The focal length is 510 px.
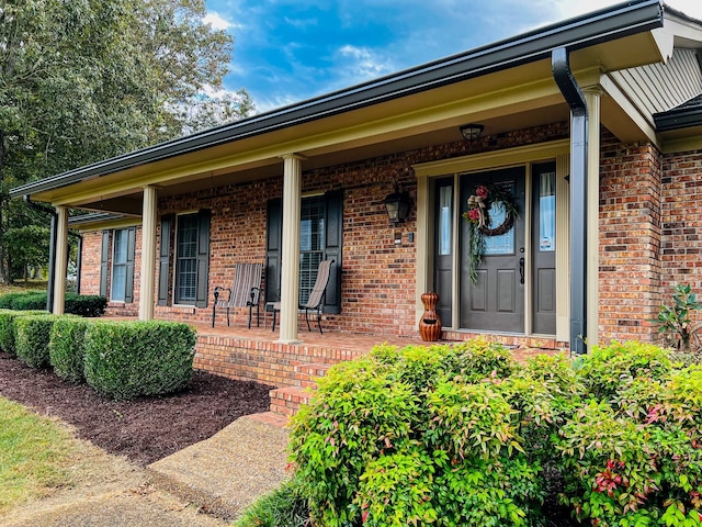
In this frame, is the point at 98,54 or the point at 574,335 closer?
the point at 574,335

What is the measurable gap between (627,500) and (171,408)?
12.3 ft

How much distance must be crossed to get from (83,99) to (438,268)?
1208 cm

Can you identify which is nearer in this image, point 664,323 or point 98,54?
point 664,323

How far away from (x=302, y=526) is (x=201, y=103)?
23.5 meters

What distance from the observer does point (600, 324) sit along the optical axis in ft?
14.7

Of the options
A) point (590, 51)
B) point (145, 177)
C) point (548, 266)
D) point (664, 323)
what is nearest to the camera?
point (590, 51)

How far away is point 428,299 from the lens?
5391 millimetres

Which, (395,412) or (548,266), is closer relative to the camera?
(395,412)

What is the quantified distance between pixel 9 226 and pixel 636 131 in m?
18.6

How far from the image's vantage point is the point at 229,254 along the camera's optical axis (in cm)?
805

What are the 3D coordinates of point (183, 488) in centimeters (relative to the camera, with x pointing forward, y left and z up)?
(294, 97, -130)

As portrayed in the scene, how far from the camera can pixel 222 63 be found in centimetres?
2333

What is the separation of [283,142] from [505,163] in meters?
2.33

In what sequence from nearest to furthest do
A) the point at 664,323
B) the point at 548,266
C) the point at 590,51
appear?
the point at 590,51
the point at 664,323
the point at 548,266

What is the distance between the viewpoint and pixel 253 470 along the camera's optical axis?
120 inches

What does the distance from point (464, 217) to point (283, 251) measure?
2017mm

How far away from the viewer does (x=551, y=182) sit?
5.11m

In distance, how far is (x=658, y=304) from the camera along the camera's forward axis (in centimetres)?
455

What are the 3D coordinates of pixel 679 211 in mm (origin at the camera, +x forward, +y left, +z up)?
(4645, -3021, 479)

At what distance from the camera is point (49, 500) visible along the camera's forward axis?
293 centimetres

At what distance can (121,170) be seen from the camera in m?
6.84

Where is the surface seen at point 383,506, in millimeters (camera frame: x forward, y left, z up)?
(1770, -113, -851)
